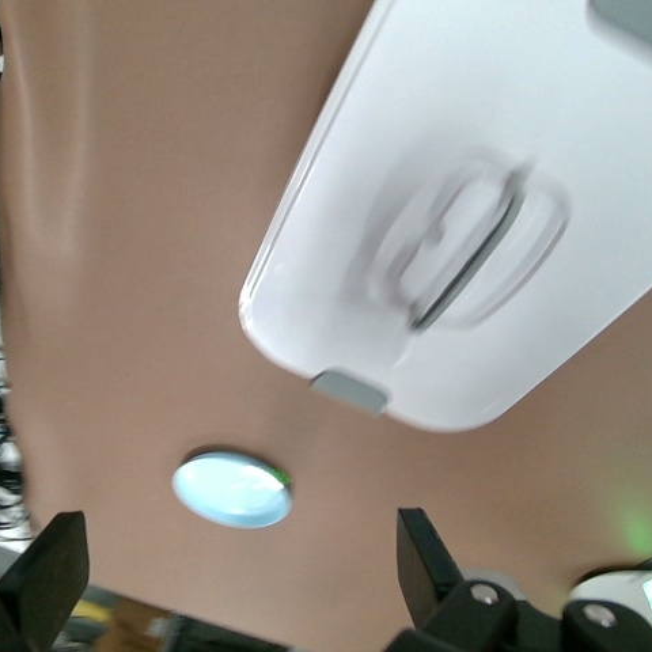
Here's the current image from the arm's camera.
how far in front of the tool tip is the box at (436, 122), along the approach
~15.1 cm
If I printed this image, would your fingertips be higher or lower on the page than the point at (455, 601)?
Higher
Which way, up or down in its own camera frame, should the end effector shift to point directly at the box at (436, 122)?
Up
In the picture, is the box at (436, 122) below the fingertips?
No
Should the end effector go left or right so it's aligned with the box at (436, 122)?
Right
